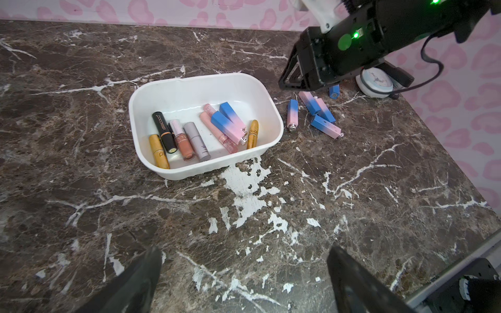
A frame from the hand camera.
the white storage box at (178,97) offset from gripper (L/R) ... 5.1 inches to the left.
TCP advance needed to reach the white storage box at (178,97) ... 11.4 inches.
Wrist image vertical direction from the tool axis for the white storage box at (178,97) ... Up.
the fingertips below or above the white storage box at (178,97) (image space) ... Below.
